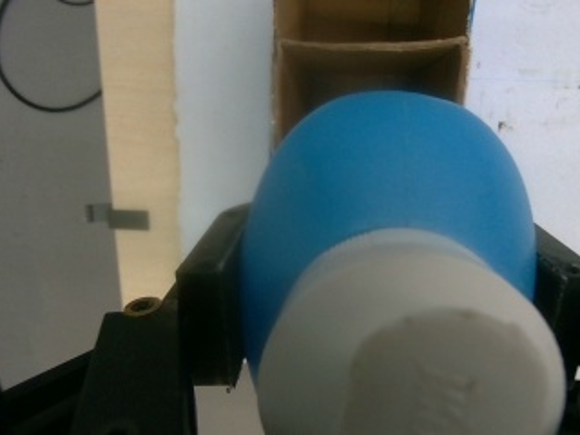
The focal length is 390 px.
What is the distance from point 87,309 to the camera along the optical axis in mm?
1253

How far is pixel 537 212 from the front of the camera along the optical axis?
35.5 cm

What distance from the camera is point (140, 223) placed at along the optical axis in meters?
0.443

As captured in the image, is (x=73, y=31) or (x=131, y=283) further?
(x=73, y=31)

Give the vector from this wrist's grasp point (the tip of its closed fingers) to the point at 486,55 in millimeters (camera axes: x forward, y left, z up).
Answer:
(222, -155, 152)

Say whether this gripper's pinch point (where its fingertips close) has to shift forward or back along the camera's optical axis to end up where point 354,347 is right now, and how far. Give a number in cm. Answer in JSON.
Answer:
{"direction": "back", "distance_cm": 5.9}

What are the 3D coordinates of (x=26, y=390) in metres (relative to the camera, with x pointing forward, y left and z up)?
(0.071, 0.045, -0.030)

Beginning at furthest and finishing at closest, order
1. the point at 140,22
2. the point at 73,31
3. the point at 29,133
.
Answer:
1. the point at 29,133
2. the point at 73,31
3. the point at 140,22

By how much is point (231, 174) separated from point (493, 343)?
1.220 feet

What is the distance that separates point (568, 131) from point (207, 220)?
362 millimetres

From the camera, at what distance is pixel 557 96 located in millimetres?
332

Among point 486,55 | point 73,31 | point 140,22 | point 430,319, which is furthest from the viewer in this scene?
point 73,31

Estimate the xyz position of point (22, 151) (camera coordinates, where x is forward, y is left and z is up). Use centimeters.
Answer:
(117.7, 74.6, 18.5)

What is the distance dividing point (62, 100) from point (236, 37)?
3.120ft

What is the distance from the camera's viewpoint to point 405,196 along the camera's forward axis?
73 mm

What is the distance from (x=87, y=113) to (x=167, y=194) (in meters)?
0.847

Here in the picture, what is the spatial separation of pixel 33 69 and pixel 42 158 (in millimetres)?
237

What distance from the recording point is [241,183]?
0.407 meters

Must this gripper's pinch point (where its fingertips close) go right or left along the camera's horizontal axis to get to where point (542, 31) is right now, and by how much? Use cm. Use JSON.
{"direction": "right", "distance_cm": 20.1}

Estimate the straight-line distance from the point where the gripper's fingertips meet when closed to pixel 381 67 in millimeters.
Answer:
198

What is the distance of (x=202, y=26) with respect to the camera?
380 millimetres

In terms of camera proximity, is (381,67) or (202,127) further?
(202,127)

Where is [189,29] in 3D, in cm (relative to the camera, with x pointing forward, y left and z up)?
(38.3, 9.4, 17.8)

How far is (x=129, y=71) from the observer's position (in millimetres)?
409

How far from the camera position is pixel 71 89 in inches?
43.94

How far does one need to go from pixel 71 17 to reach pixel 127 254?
92.2 centimetres

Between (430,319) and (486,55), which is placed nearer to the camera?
(430,319)
